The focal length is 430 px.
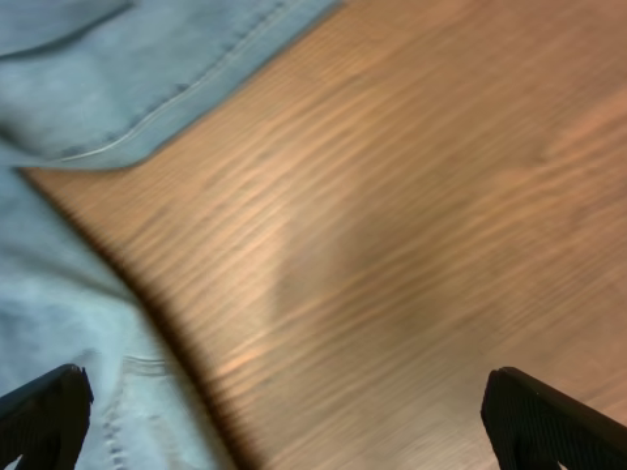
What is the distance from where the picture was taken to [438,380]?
31.0cm

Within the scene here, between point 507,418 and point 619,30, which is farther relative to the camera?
point 619,30

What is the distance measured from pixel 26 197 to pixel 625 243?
441 mm

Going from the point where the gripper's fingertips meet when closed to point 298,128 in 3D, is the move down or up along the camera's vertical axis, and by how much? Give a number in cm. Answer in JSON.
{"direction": "up", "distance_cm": 11.3}

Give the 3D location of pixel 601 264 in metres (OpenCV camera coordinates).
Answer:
(0.201, 0.021, 0.309)

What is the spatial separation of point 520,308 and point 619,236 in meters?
0.085

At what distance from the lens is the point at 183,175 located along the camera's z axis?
31.2 cm

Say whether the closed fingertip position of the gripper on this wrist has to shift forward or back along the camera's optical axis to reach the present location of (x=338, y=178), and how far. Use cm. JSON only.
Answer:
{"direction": "forward", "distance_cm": 21.6}

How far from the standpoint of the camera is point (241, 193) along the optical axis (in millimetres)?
311

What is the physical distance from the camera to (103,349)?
0.312m

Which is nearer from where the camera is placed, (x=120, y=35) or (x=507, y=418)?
(x=507, y=418)

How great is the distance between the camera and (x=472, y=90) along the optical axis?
0.310 meters

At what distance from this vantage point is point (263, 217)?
31.1 cm

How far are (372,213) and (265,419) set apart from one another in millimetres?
171

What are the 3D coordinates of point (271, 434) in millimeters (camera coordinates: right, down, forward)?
(-32, 147, 311)

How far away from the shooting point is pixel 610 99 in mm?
309

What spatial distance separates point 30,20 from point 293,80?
21.2 centimetres

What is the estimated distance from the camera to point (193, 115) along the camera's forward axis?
0.312 meters

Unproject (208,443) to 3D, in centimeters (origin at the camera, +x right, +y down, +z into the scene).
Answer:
(-7.8, 15.4, 30.7)

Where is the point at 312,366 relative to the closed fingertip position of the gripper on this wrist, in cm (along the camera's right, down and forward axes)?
(0.5, 6.1, 21.6)

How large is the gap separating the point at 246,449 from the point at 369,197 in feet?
0.679

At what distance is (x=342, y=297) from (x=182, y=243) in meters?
0.125

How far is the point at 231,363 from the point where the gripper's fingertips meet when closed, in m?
0.231

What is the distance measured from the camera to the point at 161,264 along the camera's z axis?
31.2cm
